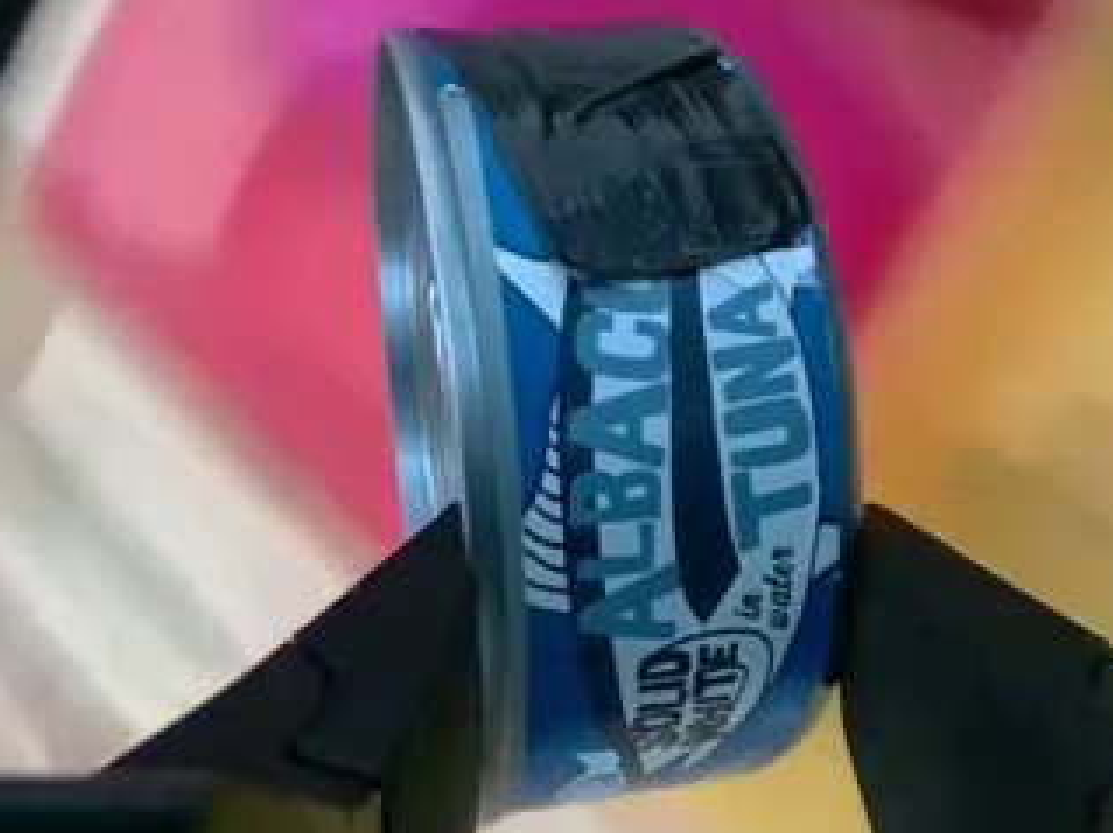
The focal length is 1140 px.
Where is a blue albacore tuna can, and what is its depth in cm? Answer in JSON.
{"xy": [614, 334], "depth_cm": 8.7}
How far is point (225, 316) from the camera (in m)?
0.403
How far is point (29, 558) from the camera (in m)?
0.437
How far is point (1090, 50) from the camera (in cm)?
25.1
